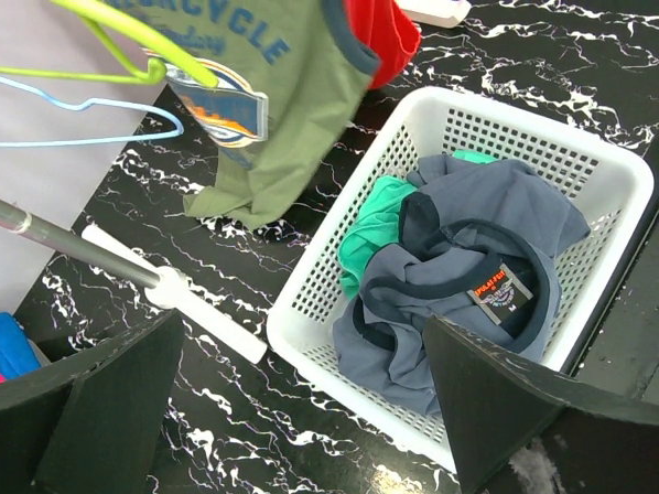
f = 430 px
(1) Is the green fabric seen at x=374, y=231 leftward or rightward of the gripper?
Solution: It's right for the green fabric seen at x=374, y=231.
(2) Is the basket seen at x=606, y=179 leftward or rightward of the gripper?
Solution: It's right for the basket seen at x=606, y=179.
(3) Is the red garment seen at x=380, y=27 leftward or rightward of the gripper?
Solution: It's right for the red garment seen at x=380, y=27.
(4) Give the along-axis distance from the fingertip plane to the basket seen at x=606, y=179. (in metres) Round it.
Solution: About 0.26 metres along the axis.
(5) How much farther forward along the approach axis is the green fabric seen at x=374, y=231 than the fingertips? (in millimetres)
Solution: Approximately 268 millimetres.
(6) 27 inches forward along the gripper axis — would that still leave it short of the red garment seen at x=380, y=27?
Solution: no
